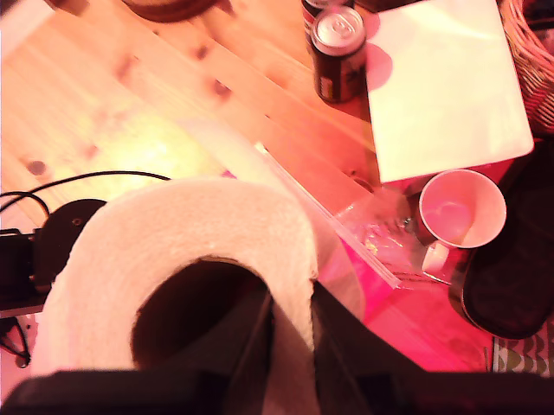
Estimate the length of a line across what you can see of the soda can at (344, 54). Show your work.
Physical span ≈ 6.2 cm
Endpoints: (312, 54), (365, 54)
Span in pixels = 365 - 312 = 53 px
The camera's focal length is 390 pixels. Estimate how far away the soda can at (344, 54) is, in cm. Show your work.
Depth = focal length × physical span / span in pixels = 390 × 6.2 / 53 = 45.6 cm
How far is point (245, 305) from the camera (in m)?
0.11
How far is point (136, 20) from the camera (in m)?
0.63
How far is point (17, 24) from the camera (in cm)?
66.1
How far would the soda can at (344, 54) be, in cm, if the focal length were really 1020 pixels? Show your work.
Depth = focal length × physical span / span in pixels = 1020 × 6.2 / 53 = 119.3 cm
